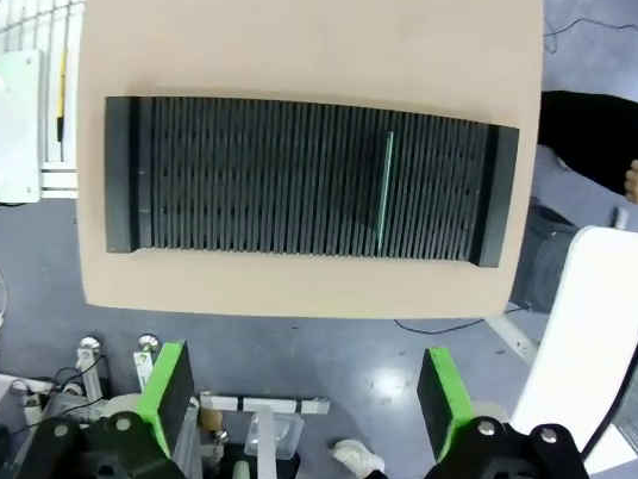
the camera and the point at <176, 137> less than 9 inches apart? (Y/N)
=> N
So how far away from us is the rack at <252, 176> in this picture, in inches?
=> approx. 18.6 inches
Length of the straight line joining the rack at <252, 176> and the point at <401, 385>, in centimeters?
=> approx. 147.3 centimeters
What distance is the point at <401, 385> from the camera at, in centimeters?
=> approx. 170.6 centimeters
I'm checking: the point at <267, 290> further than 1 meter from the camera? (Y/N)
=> N
